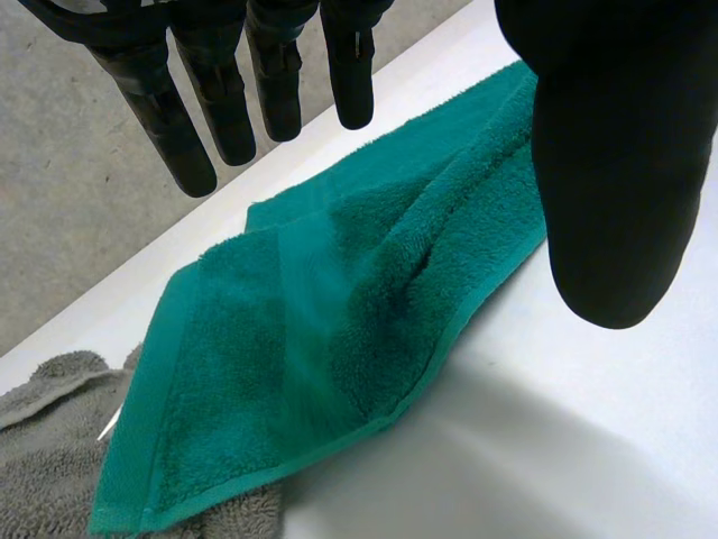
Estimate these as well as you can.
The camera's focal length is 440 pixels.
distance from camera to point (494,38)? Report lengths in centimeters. 53.7 cm
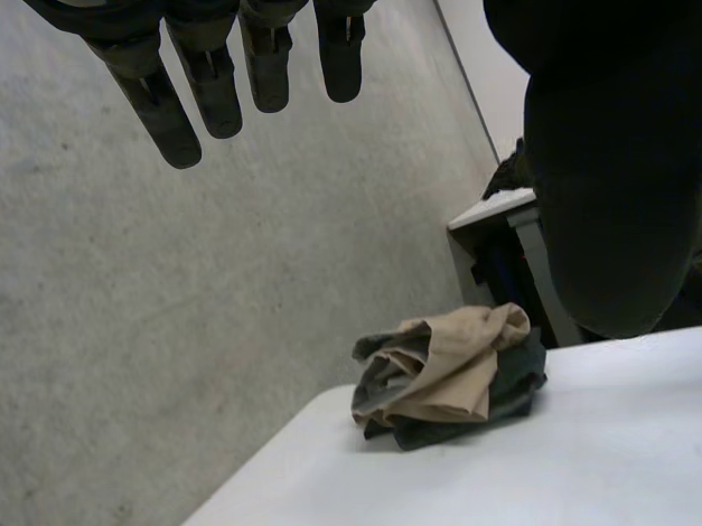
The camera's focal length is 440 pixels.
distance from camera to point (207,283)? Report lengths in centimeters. 81.1 cm
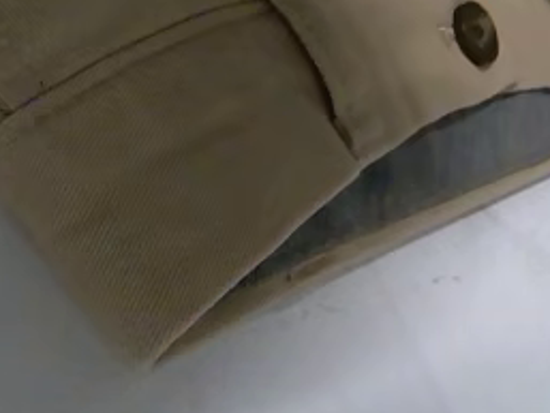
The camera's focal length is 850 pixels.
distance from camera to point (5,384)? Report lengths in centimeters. 12.6 cm
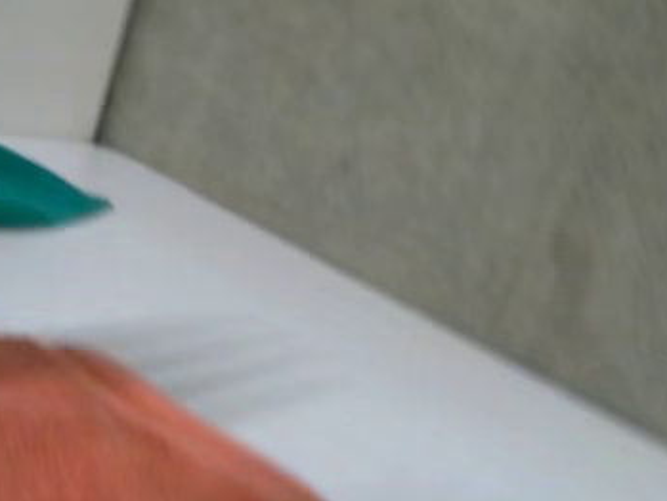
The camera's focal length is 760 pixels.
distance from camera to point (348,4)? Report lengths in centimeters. 74.8 cm
